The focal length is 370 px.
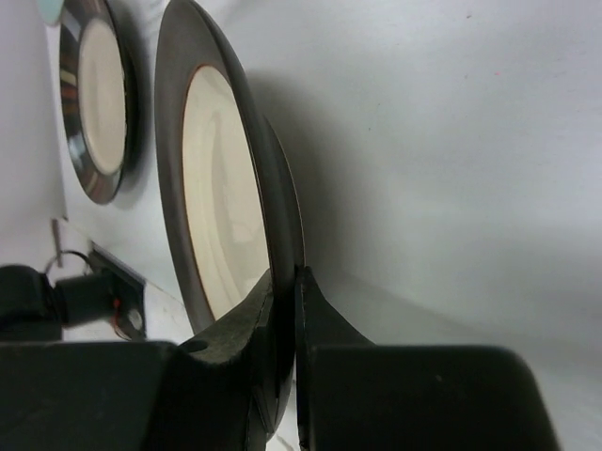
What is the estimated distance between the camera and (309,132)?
0.202 m

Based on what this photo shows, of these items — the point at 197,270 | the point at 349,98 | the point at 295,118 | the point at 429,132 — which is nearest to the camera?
the point at 429,132

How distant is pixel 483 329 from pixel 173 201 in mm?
220

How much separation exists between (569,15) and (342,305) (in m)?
0.154

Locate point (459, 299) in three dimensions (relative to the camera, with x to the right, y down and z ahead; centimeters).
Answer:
(6.6, 3.0, 15.7)

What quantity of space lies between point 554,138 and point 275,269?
10.5 centimetres

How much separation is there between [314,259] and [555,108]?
0.133 metres

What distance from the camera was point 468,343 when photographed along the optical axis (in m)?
0.157

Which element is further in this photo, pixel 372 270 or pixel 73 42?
pixel 73 42

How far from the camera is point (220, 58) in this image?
0.142 meters

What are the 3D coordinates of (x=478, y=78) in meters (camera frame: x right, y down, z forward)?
(0.066, -0.057, 0.139)

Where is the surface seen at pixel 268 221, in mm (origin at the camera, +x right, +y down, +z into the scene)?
(-11, -2, 123)

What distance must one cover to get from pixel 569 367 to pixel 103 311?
47.0 cm

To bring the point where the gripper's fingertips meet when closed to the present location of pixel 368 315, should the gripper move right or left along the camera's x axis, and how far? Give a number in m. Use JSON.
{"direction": "right", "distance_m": 0.039}

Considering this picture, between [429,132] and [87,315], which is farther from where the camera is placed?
[87,315]

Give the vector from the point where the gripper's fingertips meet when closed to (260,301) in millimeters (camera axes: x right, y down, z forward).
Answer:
(-7, 2, -44)

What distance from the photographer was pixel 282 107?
8.43 inches

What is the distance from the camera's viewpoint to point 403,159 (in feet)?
0.544

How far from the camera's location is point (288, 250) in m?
0.126

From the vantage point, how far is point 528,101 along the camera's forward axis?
129 millimetres

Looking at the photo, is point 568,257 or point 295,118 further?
point 295,118

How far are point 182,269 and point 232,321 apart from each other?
0.206 m

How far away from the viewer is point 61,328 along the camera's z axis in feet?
1.370

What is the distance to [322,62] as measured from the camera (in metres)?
0.189

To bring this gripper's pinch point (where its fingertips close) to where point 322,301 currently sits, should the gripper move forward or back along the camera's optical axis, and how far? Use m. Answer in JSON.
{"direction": "back", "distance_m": 0.044}

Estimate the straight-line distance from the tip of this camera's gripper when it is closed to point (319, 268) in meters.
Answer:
0.064

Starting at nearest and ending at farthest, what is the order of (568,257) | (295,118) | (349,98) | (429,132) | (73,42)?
(568,257) → (429,132) → (349,98) → (295,118) → (73,42)
